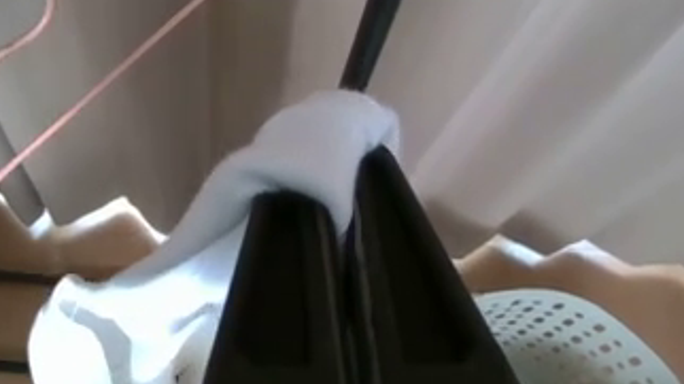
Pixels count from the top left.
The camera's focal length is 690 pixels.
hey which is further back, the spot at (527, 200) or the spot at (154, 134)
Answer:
the spot at (527, 200)
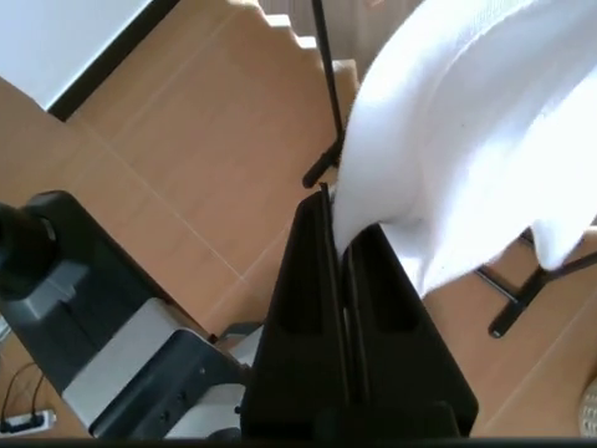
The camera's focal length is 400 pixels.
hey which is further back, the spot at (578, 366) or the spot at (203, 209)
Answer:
the spot at (203, 209)
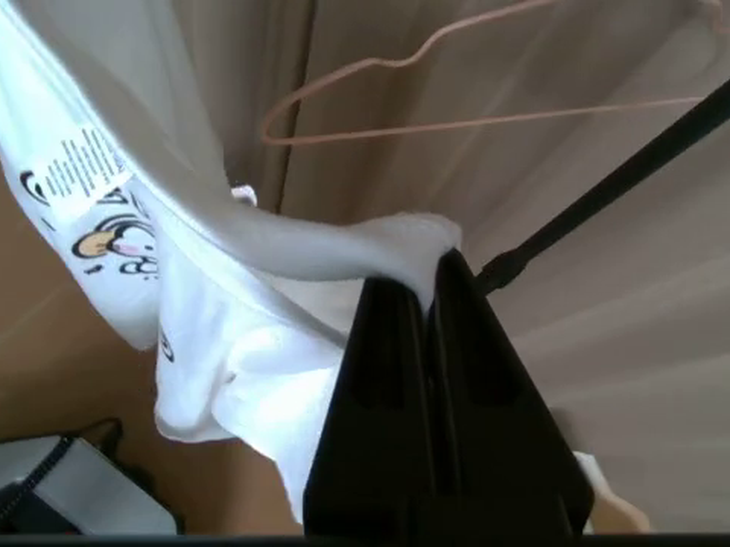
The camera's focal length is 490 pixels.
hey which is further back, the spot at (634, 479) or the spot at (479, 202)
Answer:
the spot at (634, 479)
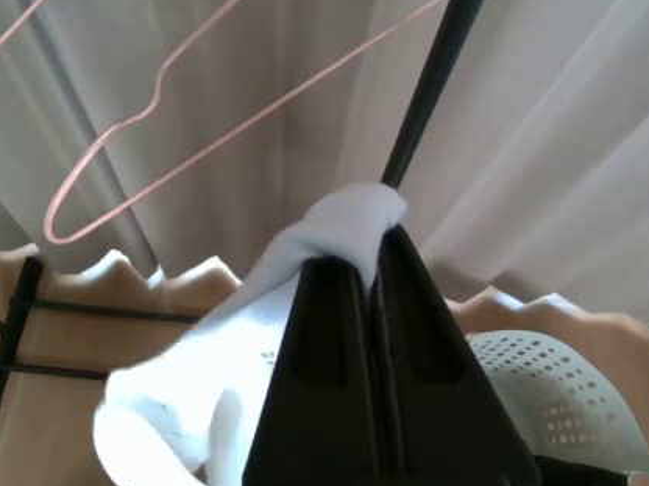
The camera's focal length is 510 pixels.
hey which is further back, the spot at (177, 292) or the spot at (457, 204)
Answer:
the spot at (177, 292)
